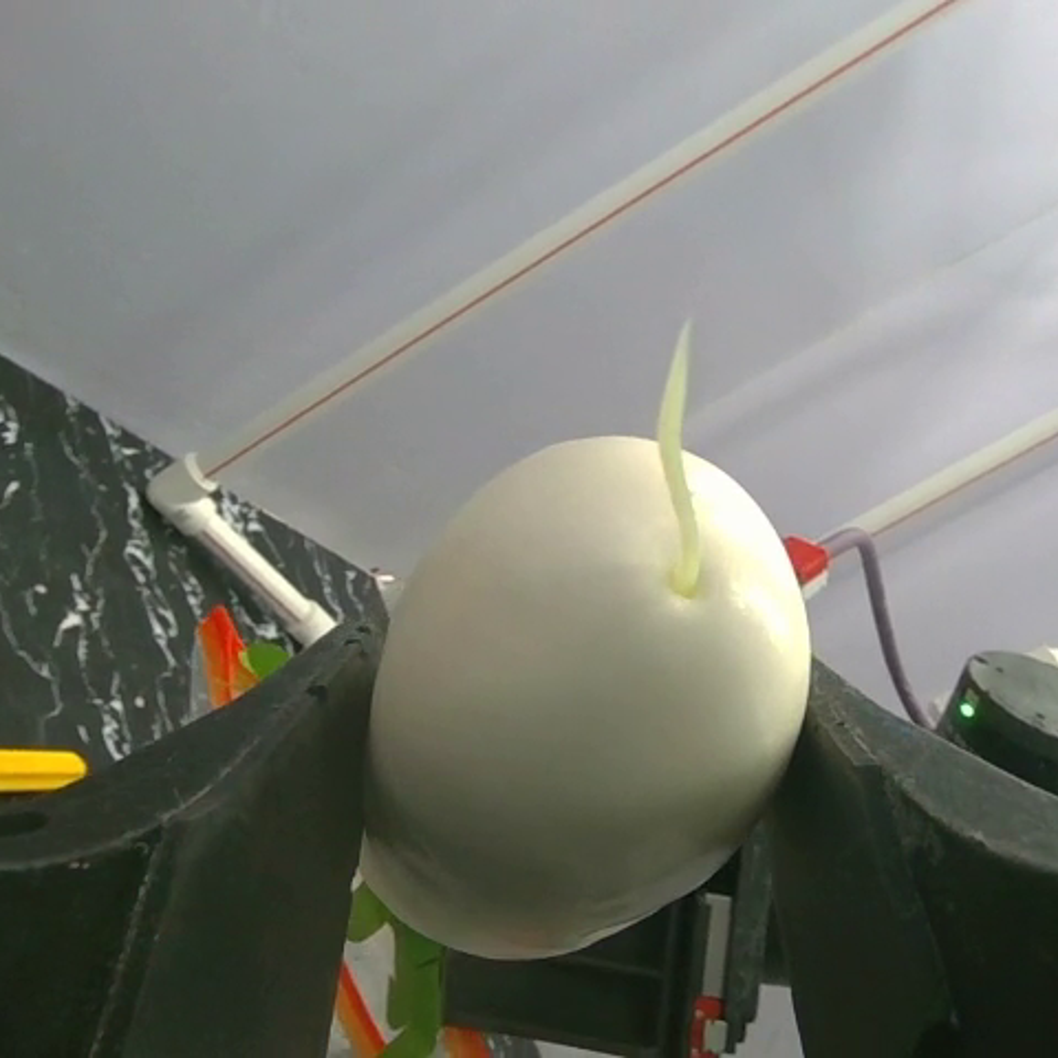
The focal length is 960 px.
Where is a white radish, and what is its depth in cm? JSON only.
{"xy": [591, 684], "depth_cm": 10.4}
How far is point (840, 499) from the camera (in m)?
0.962
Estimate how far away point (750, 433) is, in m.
1.023
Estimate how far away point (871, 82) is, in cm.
77.6
